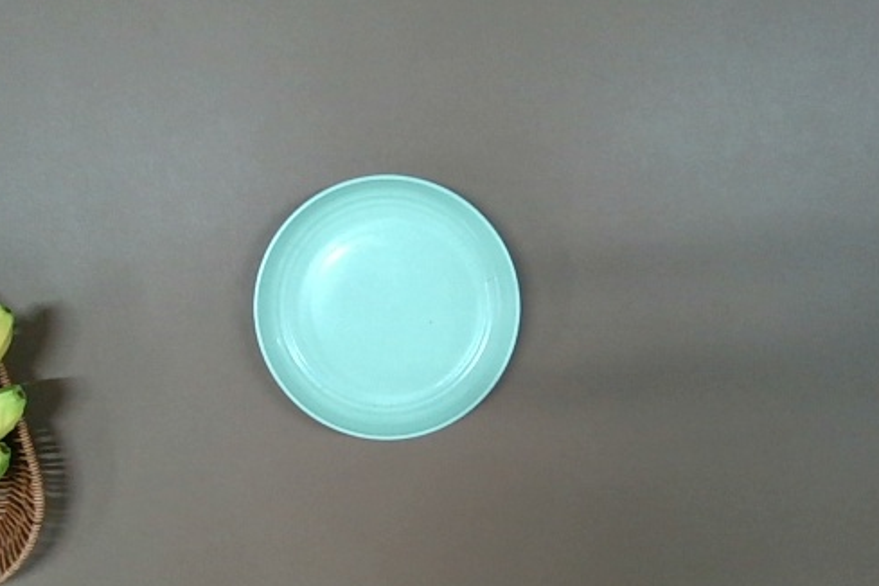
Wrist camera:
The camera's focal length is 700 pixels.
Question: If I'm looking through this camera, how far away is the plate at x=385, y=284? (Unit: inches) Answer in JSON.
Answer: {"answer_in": 21.2}

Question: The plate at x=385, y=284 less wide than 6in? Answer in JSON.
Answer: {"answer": false}

